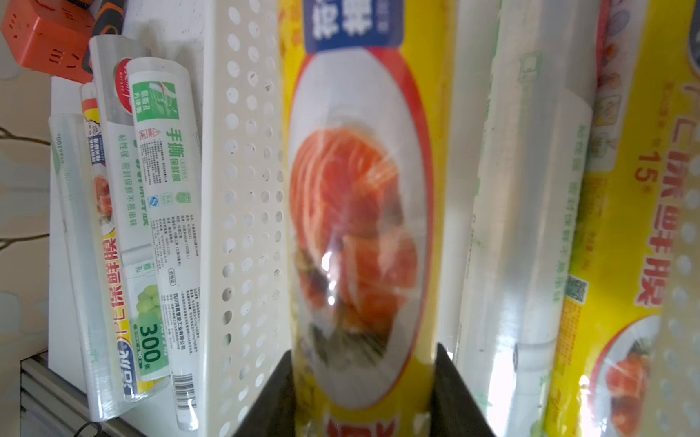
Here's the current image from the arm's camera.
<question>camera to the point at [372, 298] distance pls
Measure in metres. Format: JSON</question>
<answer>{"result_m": 0.062}</answer>
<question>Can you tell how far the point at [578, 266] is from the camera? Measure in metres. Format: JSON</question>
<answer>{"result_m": 0.133}</answer>
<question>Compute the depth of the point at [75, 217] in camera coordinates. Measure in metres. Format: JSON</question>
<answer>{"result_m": 0.277}</answer>
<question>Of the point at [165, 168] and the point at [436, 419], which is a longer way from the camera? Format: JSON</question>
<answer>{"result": "point at [165, 168]"}</answer>
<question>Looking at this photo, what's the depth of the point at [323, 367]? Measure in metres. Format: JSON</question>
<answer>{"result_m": 0.066}</answer>
